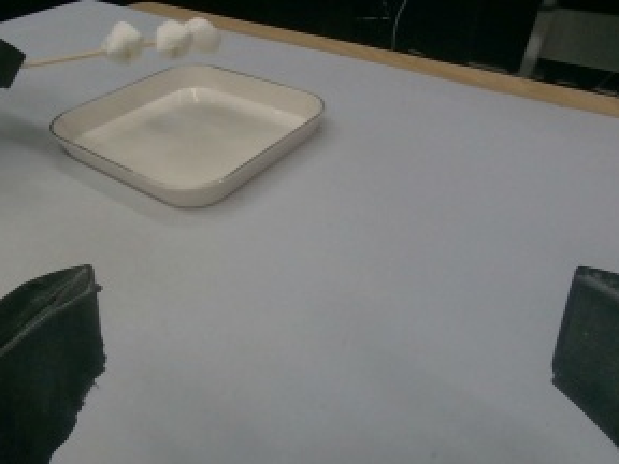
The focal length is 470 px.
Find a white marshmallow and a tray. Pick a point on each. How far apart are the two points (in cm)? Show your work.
White marshmallow: at (123, 46), depth ≈ 28.1 cm
Tray: at (183, 134), depth ≈ 33.6 cm
Offset across the image ≈ 4.6 cm
Depth offset = 33.6 - 28.1 = 5.5 cm
Distance = √(offset across the image² + depth offset²) = √(4.6² + 5.5²) = 7.2 cm
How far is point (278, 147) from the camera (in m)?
0.289
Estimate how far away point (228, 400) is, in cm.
18.0
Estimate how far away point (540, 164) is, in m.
0.302
